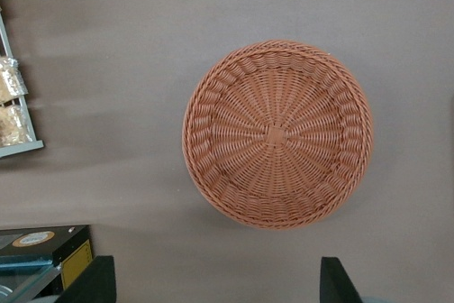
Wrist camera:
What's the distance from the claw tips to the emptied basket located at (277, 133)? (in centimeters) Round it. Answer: 43 cm
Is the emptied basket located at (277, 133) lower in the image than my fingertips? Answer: no
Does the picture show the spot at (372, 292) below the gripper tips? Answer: yes
